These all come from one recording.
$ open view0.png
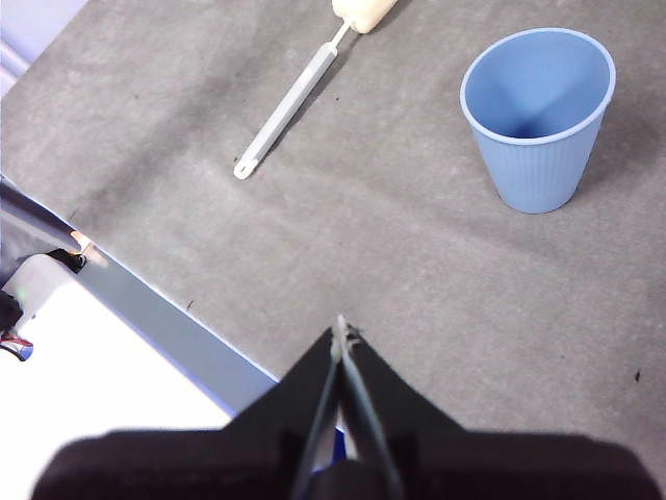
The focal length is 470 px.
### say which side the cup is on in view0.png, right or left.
right

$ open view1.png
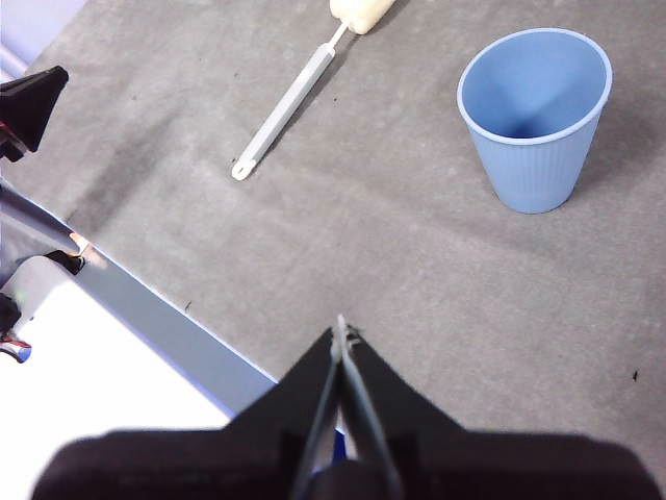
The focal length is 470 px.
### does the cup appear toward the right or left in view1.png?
right

